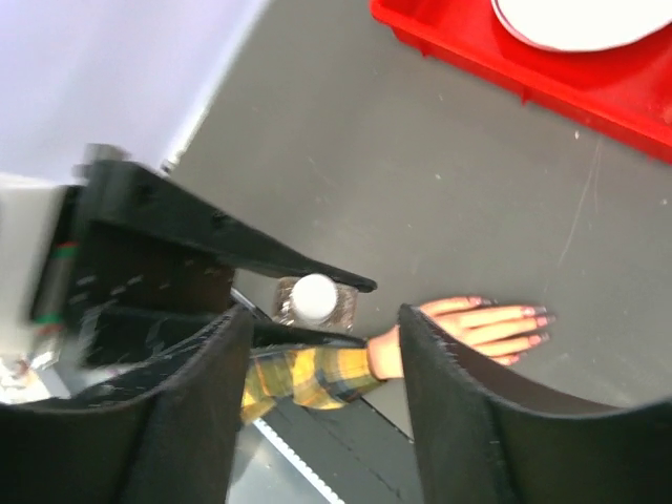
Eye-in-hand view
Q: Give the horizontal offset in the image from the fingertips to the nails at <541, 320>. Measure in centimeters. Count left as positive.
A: -22.6
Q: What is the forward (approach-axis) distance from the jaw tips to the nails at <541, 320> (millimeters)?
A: 149
